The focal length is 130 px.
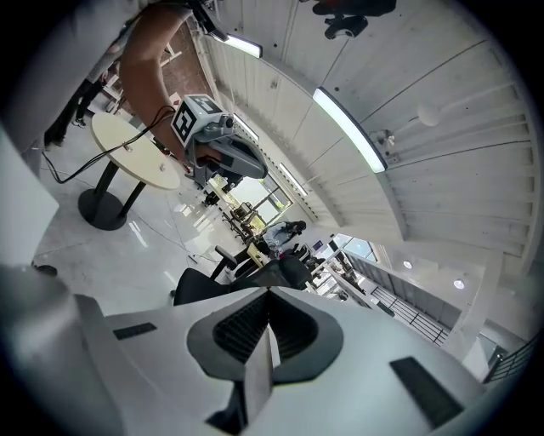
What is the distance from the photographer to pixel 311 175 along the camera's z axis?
11.299 feet

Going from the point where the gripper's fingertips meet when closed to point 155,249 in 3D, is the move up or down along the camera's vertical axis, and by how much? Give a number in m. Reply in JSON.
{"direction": "down", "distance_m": 0.281}

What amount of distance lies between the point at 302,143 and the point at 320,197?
5.243 feet

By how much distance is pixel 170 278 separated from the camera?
120.3 cm

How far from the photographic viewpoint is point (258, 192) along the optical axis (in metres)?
5.291

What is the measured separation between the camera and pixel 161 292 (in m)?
0.985

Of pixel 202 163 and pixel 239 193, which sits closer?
pixel 202 163

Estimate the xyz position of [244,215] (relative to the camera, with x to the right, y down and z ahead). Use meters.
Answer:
(-0.969, -0.261, 5.149)

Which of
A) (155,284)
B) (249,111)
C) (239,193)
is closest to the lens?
(155,284)

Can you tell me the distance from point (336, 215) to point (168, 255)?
4080 mm

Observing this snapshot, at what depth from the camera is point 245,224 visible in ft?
16.299

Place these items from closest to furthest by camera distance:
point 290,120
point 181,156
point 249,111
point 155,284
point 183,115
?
point 183,115
point 181,156
point 155,284
point 290,120
point 249,111

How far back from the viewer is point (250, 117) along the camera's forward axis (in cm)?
314.9

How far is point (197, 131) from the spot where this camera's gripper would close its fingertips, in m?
0.230

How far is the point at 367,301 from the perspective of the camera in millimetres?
1171

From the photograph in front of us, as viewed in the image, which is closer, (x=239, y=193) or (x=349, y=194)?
(x=349, y=194)

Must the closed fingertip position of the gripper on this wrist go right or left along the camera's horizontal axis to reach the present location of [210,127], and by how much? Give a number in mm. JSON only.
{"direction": "left", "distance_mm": 87}

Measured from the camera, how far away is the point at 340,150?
1951 mm

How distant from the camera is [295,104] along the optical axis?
6.150ft

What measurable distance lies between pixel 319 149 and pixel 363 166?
1.004 metres

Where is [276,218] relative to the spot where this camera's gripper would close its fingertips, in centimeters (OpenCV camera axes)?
(35.7, -21.6, 527.0)

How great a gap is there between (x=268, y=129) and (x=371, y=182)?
3.006 metres

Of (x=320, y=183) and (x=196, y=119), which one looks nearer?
(x=196, y=119)

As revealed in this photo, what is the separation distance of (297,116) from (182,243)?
10.297 feet

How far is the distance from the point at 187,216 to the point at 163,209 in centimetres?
65.6

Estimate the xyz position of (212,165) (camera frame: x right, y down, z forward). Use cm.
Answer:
(-10.4, -10.5, 21.7)

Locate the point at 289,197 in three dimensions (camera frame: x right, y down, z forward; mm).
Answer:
(887, -1059, 5317)
